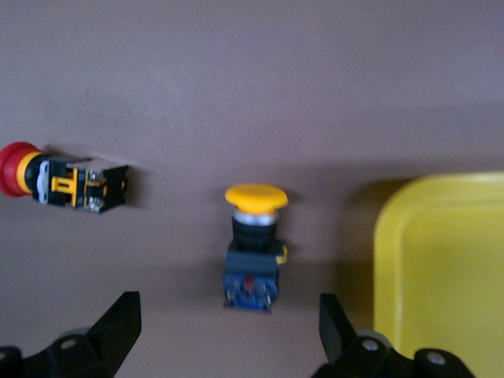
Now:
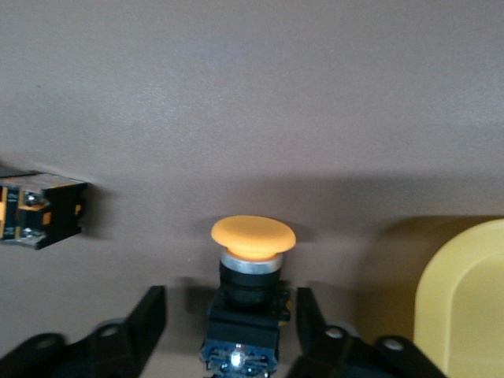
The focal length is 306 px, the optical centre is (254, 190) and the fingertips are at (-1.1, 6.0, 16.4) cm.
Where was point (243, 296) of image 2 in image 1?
[250, 241]
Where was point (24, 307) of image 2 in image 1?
[85, 262]
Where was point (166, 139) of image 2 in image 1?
[187, 129]
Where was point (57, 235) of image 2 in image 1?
[111, 204]
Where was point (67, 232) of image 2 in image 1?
[116, 203]
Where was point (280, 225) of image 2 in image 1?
[276, 188]
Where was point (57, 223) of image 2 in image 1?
[110, 195]
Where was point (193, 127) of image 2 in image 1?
[207, 119]
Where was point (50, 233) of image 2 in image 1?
[107, 202]
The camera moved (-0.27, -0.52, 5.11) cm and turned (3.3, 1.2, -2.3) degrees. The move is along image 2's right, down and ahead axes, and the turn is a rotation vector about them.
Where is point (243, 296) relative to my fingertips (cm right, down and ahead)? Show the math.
Same point in image 1: (250, 241)
Lens distortion: small
With the camera's turn undone = (250, 241) rotated by (-3.3, -1.2, 2.3) degrees = (241, 259)
Shift in y = 259 - 296 = -37 px
Pixels from centre = 259 - 190 = 69 px
Depth = (focal length * move down - pixels from centre * move ahead) / shift = (306 * (-0.52) - 69 * 5.11) / (-37) = (-159.12 - 352.59) / (-37) = -511.71 / (-37) = 13.8 cm
Right of the camera = (x - centre x) * depth / focal length = (243 - 254) * 13.8 / 306 = -0.5 cm
Down from the camera = (y - centre y) * depth / focal length = (296 - 190) * 13.8 / 306 = 4.8 cm
Offset = (right, down, depth) - fingertips = (-0.5, 4.8, 13.8) - (-1.1, 6.0, 16.4) = (0.6, -1.2, -2.6) cm
Between the fingers? maybe
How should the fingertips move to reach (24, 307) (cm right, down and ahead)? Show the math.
Same point in image 1: (85, 262)
Lens distortion: small
With the camera's turn undone = (85, 262) rotated by (-3.3, -1.2, 2.3) degrees = (71, 275)
Shift in x = 71 - 24 = 47 px
Pixels from centre = 71 - 254 = -183 px
Depth = (focal length * move right - pixels from centre * move ahead) / shift = (306 * (-0.27) - (-183) * 5.11) / 47 = (-82.62 - (-935.13)) / 47 = 852.51 / 47 = 18.1 cm
Right of the camera ≈ -13.8 cm
Down from the camera ≈ 7.0 cm
Offset = (right, down, depth) - fingertips = (-13.8, 7.0, 18.1) - (-1.1, 6.0, 16.4) = (-12.7, 1.0, 1.7) cm
Between the fingers? no
